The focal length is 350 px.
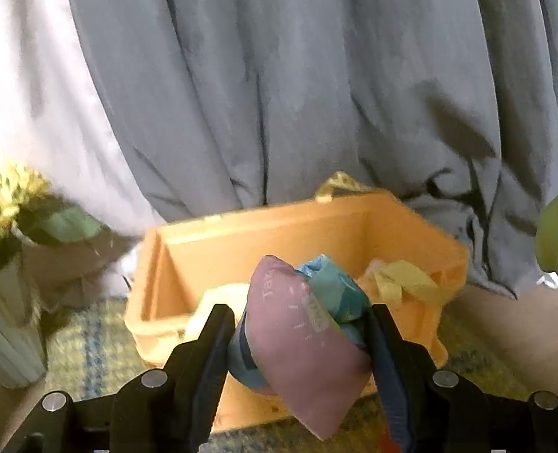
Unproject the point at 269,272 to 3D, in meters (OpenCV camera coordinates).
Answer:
(-0.003, 0.014, 0.103)

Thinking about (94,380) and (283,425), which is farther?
(94,380)

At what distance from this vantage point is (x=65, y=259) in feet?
1.592

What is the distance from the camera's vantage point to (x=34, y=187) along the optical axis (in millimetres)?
343

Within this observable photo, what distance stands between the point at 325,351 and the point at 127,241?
494 millimetres

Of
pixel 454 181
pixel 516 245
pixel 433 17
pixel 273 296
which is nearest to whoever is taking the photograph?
pixel 273 296

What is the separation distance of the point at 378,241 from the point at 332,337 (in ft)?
1.155

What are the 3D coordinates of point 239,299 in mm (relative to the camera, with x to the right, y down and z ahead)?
(-27, 49, 234)

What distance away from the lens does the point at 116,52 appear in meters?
0.354

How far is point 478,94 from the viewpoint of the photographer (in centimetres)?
36.7

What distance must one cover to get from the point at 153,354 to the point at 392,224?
11.31 inches

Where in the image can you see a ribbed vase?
(3, 326)

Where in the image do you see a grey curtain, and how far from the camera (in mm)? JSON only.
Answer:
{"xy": [304, 34], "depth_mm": 362}

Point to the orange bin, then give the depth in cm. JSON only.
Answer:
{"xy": [304, 229], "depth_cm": 42.0}

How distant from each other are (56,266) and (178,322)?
0.378 meters

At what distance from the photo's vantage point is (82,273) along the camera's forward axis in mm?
514

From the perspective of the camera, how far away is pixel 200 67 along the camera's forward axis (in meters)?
0.386

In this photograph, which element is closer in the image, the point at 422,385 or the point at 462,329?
the point at 422,385

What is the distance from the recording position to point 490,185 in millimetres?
441

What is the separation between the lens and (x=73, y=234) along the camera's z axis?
393 mm
